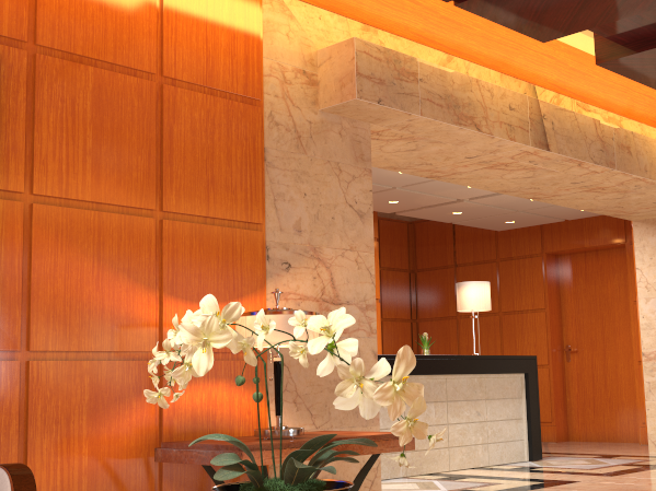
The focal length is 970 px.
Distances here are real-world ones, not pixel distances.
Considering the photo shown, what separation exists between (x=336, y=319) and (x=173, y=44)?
13.0 feet

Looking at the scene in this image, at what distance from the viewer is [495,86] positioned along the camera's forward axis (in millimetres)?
7516

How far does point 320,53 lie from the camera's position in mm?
6640

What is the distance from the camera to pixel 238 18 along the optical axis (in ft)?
20.1

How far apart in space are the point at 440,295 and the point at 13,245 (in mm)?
10895

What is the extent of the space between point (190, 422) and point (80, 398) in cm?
71

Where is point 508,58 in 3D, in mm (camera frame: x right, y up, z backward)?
(1554, 1610, -8313)

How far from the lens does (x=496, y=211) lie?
11.9 m

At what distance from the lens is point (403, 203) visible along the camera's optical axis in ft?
36.8

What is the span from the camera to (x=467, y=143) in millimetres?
7626

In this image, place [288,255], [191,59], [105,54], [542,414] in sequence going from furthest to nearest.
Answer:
[542,414] > [288,255] > [191,59] > [105,54]

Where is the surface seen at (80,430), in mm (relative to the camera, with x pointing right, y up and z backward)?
(-1272, -951, -5012)

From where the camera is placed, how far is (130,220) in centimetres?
538

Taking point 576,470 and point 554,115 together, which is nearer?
point 554,115

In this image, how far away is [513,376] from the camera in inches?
414

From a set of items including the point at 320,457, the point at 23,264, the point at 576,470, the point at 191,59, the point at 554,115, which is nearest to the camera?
the point at 320,457

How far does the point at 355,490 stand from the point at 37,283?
204cm

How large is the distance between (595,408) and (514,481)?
5.46m

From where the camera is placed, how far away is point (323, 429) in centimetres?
629

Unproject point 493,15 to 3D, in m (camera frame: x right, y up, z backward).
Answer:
(1.10, 1.53, -6.42)

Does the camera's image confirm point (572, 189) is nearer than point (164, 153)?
No

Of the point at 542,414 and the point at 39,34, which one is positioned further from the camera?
the point at 542,414

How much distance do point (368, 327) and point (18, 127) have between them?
280 centimetres
